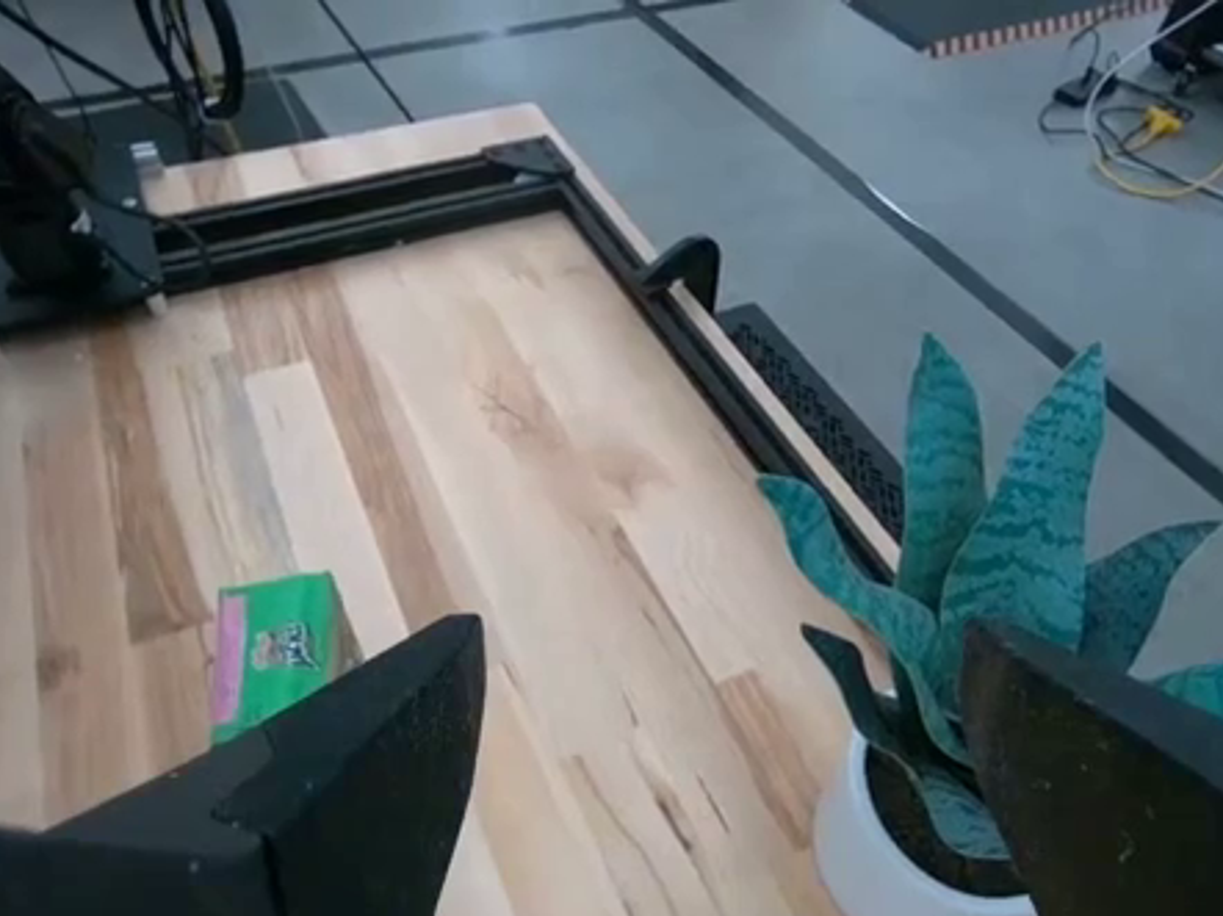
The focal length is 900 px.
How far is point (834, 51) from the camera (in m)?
2.882
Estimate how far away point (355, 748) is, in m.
0.070
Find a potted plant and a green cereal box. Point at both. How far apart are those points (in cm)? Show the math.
Potted plant: at (911, 845), depth ≈ 34.6 cm
Green cereal box: at (289, 648), depth ≈ 31.3 cm
Offset in the image plane ≈ 24.3 cm
Depth offset = 34.6 − 31.3 = 3.3 cm
Straight-line distance = √(offset in the image plane² + depth offset²) = √(24.3² + 3.3²) = 24.5 cm
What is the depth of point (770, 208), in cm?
225.9
